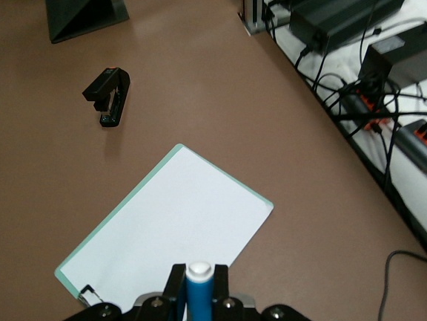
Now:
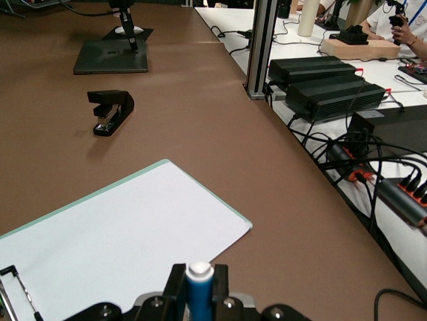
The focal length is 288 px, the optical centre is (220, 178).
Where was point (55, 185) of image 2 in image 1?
[89, 196]
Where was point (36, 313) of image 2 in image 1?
out of view
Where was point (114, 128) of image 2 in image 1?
[119, 114]
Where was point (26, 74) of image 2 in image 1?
[4, 55]
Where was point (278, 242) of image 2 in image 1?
[299, 219]
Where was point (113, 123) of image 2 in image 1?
[116, 108]
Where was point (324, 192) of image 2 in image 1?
[339, 152]
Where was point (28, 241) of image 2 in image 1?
[89, 259]
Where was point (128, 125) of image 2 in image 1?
[131, 105]
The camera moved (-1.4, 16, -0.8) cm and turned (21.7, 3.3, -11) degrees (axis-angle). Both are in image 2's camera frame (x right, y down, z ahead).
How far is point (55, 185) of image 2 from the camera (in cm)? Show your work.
Match in image 1: (89, 196)
Lens distortion: small
Without the rotation = (89, 196) rotated by (-21.7, -3.3, 11) degrees = (44, 284)
Disparity in y = 284 - 185 = 99 px
Pixels from centre = 284 - 178 = 106 px
Depth = (focal length * move down - pixels from centre * move ahead) / disparity = (288 * 16 - 106 * (-0.8)) / 99 = (4608 - (-84.8)) / 99 = 4692.8 / 99 = 47.4 cm
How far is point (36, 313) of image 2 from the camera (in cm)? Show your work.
Match in image 1: out of view, so can't triangulate
Depth by eye ~ 31.1 cm
